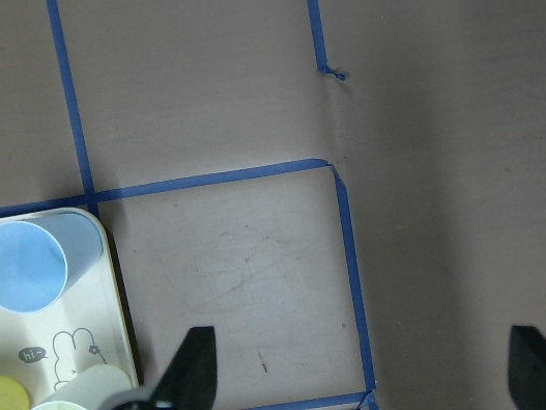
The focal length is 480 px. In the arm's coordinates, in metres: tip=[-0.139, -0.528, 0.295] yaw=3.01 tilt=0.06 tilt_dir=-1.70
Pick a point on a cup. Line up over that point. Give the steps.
Cup: pixel (45, 253)
Going straight down, the gripper lands at: (345, 207)
Offset right in the image ≈ -0.289 m
Offset up in the image ≈ -0.037 m
Image right, in the arm's axes = (cos(yaw), sin(yaw)) = (cos(3.01), sin(3.01)) = (-0.991, 0.131)
Image up, in the arm's axes = (-sin(yaw), cos(yaw)) = (-0.131, -0.991)
Move = offset right × image right + offset up × image up = -0.289 × (-0.991, 0.131) + (-0.037) × (-0.131, -0.991) = (0.291, -0.001) m
Target = tip + move = (-0.139, -0.528) + (0.291, -0.001) = (0.152, -0.529) m
Distance to move = √(0.291² + (-0.001)²) = 0.291 m
Lined up before moving (within 0.02 m)? 0.291 ≥ 0.02, so no
